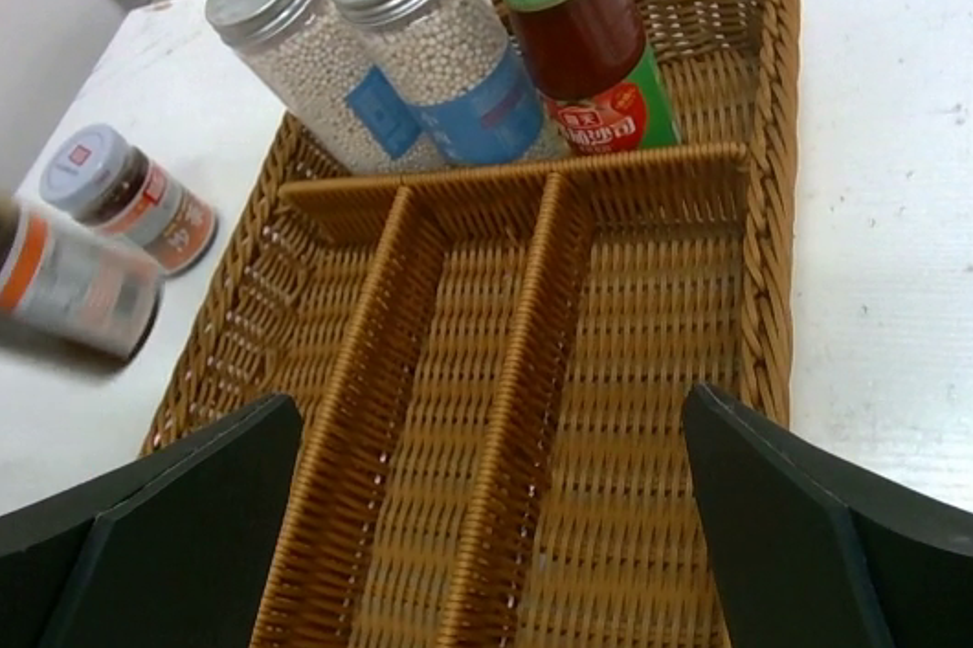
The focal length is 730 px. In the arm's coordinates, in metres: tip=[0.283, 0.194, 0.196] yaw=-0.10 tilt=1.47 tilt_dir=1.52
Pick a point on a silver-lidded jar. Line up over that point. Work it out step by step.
Silver-lidded jar: at (267, 8)
Going straight down, the gripper lands at: (677, 581)
Error right in the picture ≈ -0.113 m
Error up in the picture ≈ 0.219 m
Picture right, in the arm's axes = (cos(yaw), sin(yaw)) = (cos(-0.10), sin(-0.10)) = (0.995, -0.100)
Picture up, in the arm's axes = (-sin(yaw), cos(yaw)) = (0.100, 0.995)
Move = error right * picture right + error up * picture up = -0.113 * (0.995, -0.100) + 0.219 * (0.100, 0.995) = (-0.091, 0.229) m
New position = tip + move = (0.283, 0.194) + (-0.091, 0.229) = (0.192, 0.423) m
Distance to move = sqrt((-0.091)^2 + 0.229^2) = 0.246 m
Lined up before the move (within 0.02 m)? 0.246 >= 0.02, so no
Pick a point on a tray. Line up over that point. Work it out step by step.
Tray: at (487, 338)
Going straight down, the gripper lands at: (677, 581)
Error right in the picture ≈ -0.079 m
Error up in the picture ≈ 0.125 m
Picture right, in the arm's axes = (cos(yaw), sin(yaw)) = (cos(-0.10), sin(-0.10)) = (0.995, -0.100)
Picture up, in the arm's axes = (-sin(yaw), cos(yaw)) = (0.100, 0.995)
Move = error right * picture right + error up * picture up = -0.079 * (0.995, -0.100) + 0.125 * (0.100, 0.995) = (-0.066, 0.132) m
New position = tip + move = (0.283, 0.194) + (-0.066, 0.132) = (0.217, 0.326) m
Distance to move = sqrt((-0.066)^2 + 0.132^2) = 0.148 m
Lined up before the move (within 0.02 m)? 0.148 >= 0.02, so no
